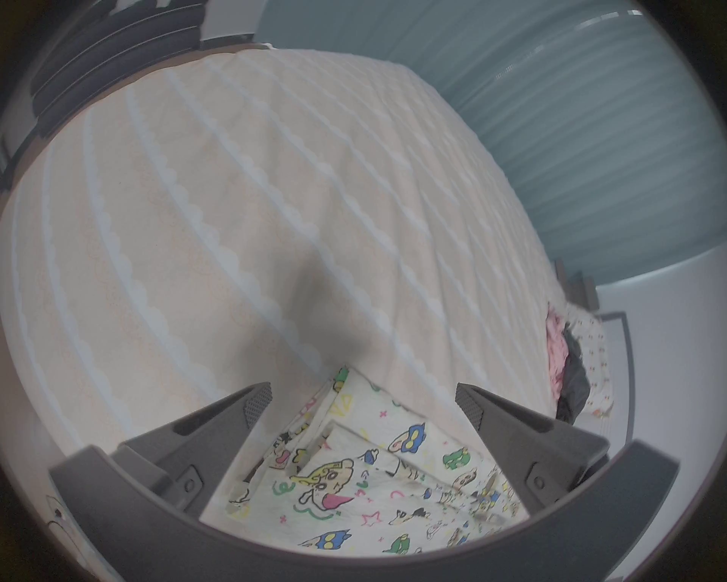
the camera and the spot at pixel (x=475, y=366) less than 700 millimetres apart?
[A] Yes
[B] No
A
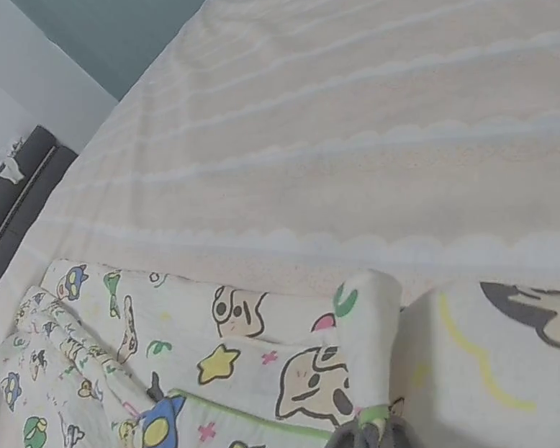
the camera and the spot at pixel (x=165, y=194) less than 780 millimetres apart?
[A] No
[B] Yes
B
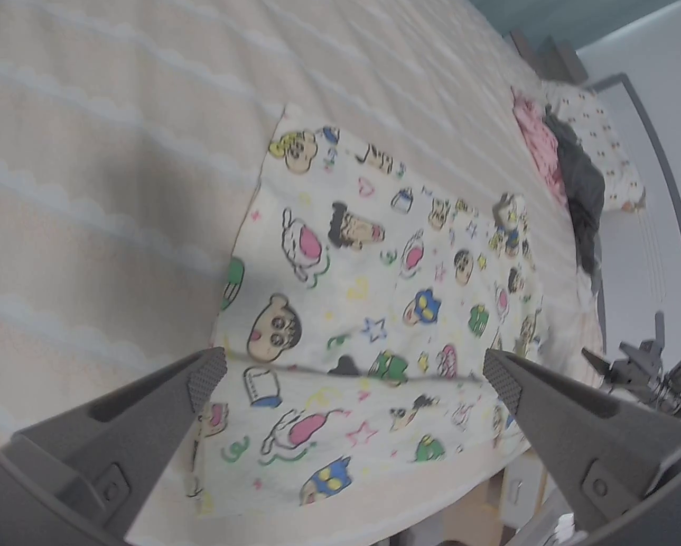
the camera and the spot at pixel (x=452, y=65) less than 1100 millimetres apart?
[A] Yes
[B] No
A
